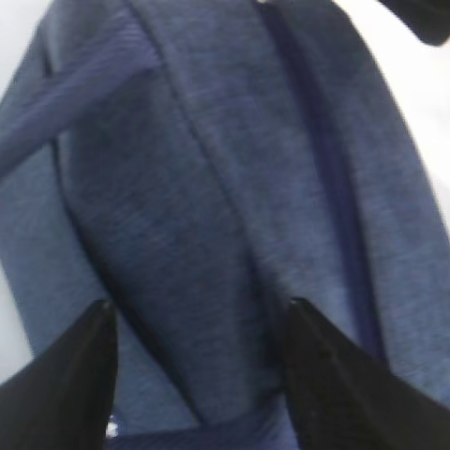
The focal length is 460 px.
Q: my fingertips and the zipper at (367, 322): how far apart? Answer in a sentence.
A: The gap from the gripper tips to the zipper at (367, 322) is around 47 mm.
